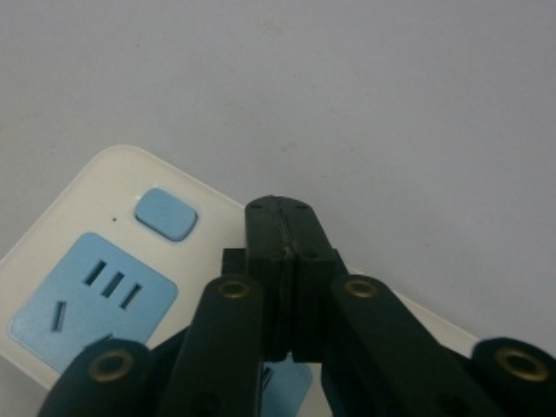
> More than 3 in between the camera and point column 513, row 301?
yes
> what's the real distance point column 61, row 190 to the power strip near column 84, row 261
approx. 53 mm
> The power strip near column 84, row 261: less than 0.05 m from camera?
no
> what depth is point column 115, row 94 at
approx. 160 mm
